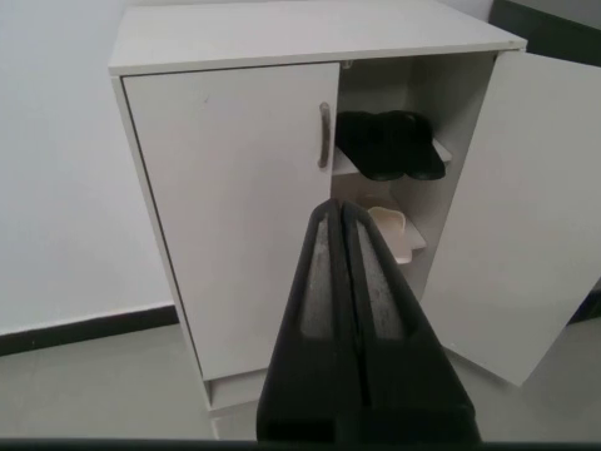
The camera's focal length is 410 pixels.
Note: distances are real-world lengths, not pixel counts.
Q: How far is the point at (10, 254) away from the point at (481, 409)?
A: 121.7 centimeters.
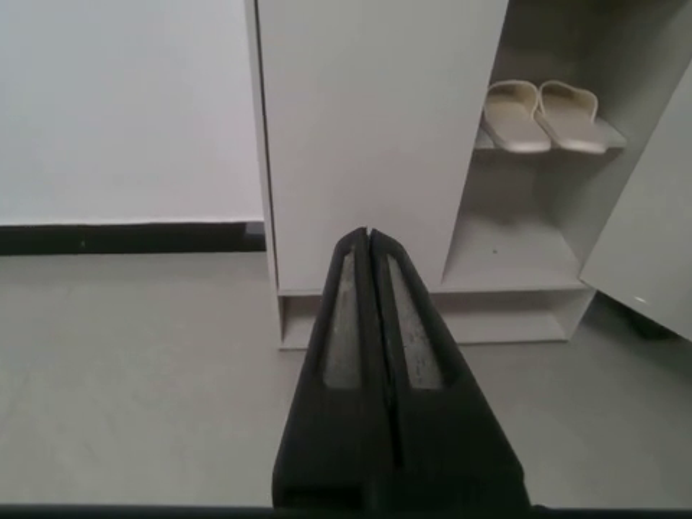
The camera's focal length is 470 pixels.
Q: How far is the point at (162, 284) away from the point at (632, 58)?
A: 93.7 centimeters.
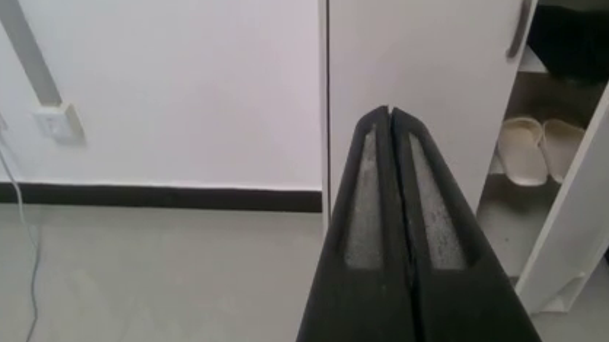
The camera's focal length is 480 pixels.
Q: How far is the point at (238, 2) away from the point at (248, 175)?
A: 47.3 centimeters.
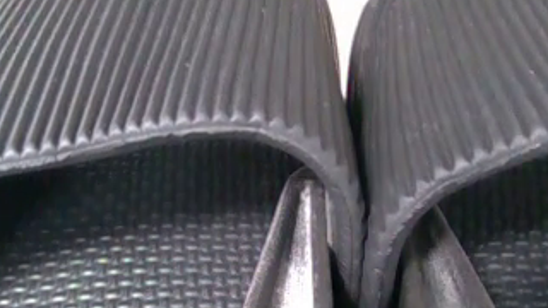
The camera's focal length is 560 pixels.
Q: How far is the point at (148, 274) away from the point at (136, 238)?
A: 1.0 centimeters.
